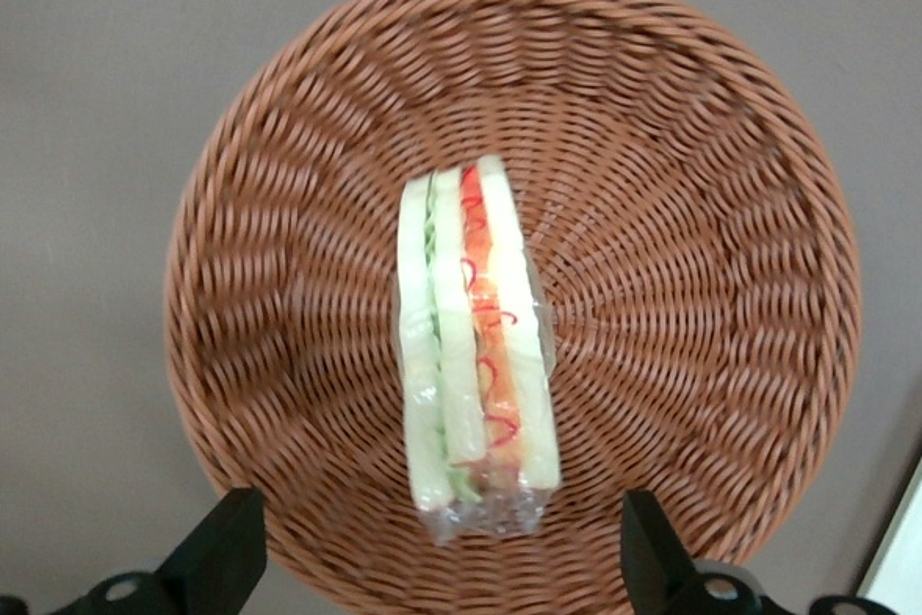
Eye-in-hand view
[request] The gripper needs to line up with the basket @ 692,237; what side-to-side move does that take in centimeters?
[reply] 10.9 to the right
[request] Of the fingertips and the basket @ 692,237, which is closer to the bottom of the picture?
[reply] the fingertips
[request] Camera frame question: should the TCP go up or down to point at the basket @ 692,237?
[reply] up
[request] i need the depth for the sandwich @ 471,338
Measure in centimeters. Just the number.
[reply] 20.8
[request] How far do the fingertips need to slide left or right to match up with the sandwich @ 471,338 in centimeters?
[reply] 0.5 to the right
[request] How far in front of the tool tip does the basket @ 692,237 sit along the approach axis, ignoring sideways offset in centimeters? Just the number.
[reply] 14.1
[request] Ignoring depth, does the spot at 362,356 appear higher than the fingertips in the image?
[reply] yes
